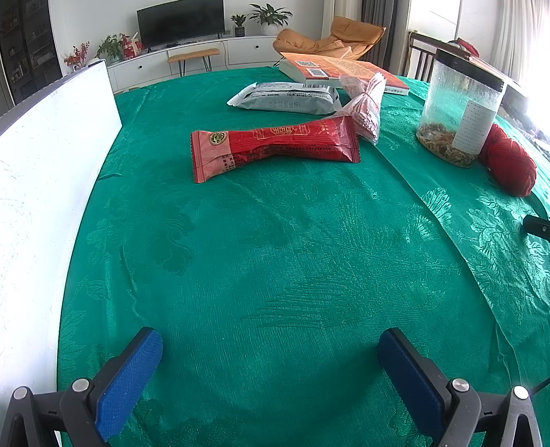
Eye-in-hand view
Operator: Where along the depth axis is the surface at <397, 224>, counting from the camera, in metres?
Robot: about 0.158 m
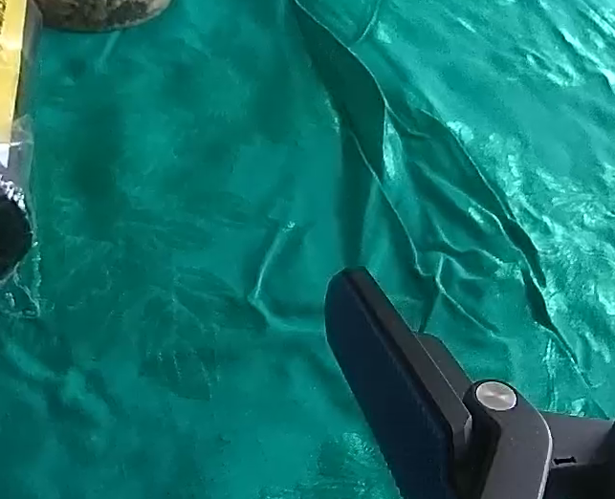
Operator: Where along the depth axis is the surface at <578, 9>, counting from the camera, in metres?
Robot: about 0.380 m
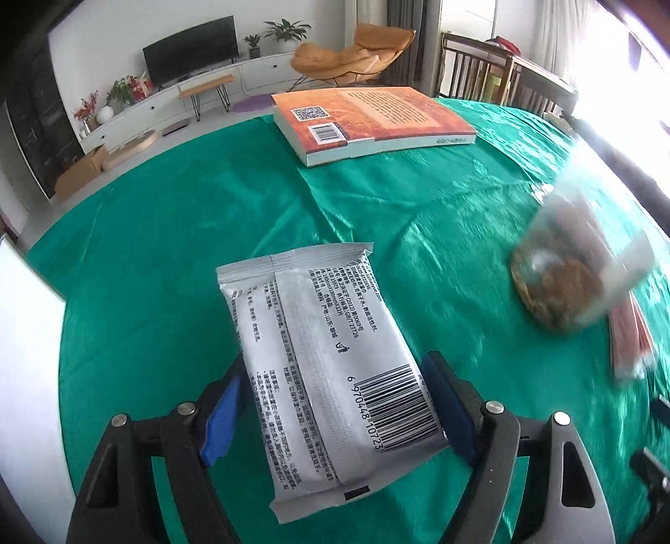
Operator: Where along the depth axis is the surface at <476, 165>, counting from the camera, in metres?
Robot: about 0.222 m
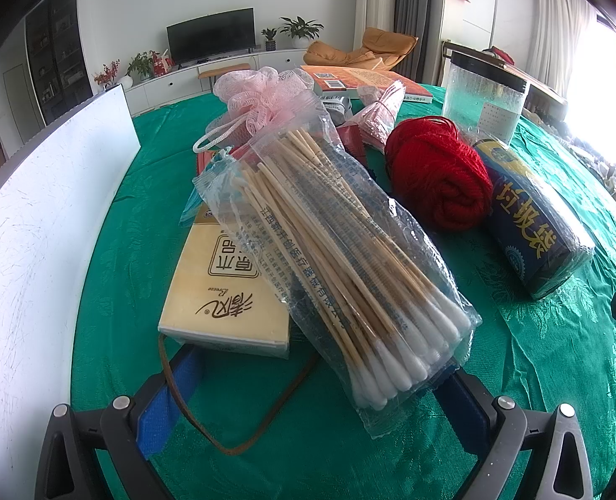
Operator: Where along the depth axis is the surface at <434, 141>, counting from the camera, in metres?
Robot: about 0.127 m
